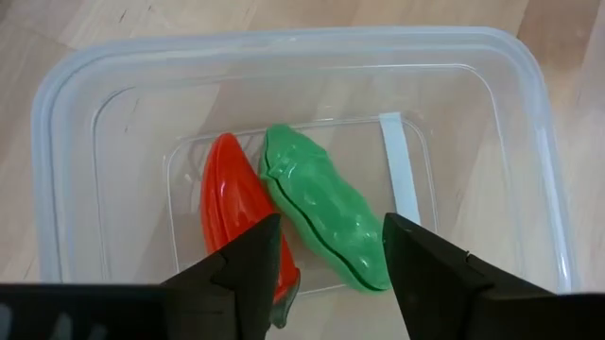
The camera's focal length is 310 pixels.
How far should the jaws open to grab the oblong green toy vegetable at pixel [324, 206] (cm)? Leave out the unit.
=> 2.9
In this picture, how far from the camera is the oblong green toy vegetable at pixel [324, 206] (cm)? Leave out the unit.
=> 12.2
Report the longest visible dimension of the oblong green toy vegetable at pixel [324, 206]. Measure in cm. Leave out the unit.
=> 8.1
